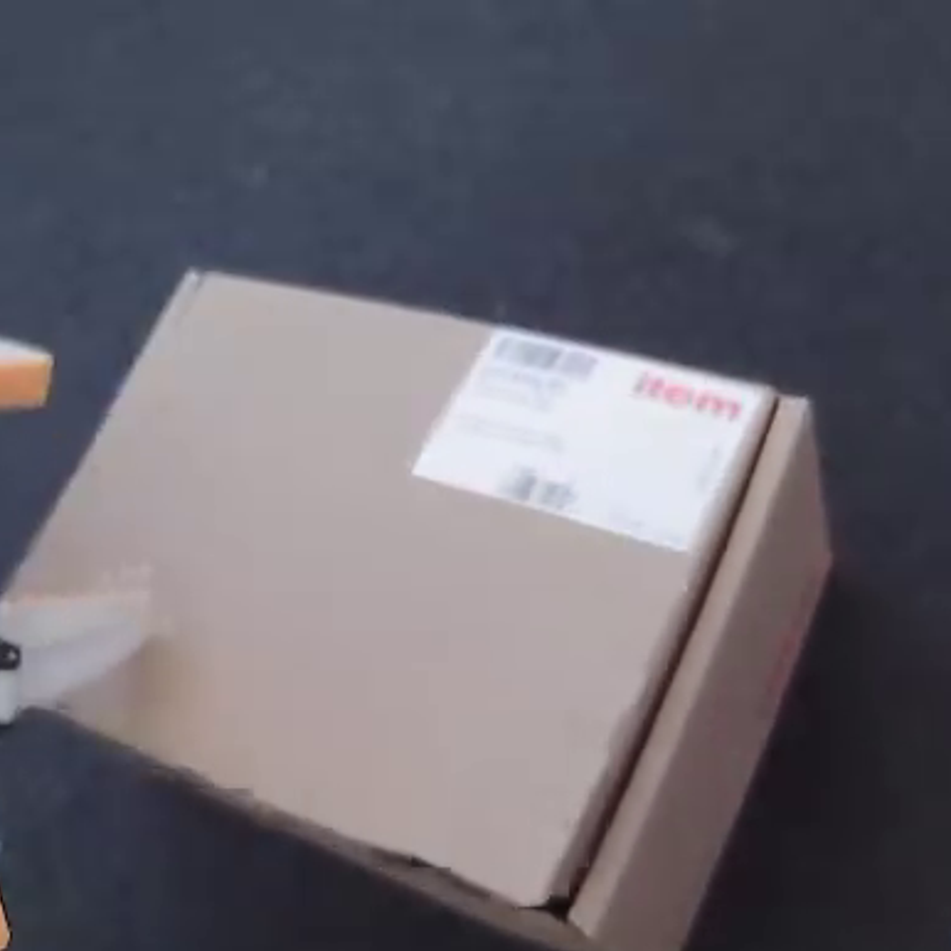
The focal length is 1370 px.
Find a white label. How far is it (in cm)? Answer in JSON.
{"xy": [612, 442], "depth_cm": 29.4}
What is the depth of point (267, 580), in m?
0.309
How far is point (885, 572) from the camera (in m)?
0.362
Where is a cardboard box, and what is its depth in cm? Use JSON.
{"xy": [486, 580], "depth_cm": 29.0}
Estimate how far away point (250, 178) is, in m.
0.504
